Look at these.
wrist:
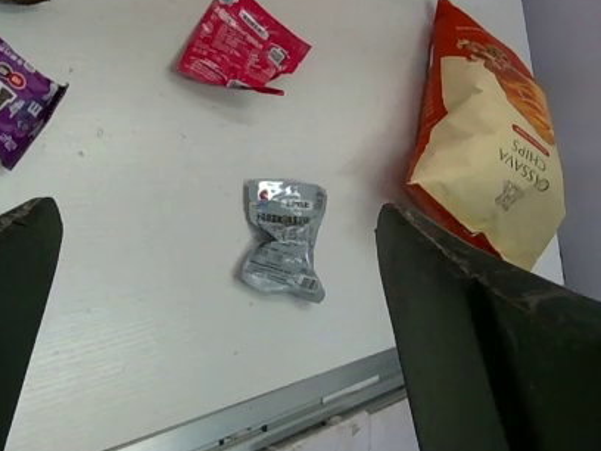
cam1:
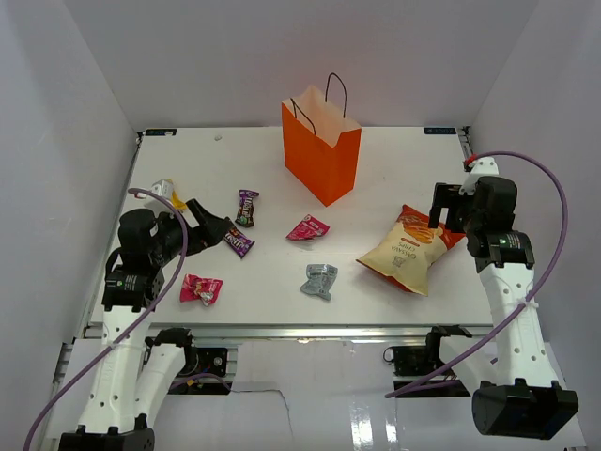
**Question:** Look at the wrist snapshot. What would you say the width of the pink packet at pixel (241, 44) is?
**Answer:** 8.2 cm

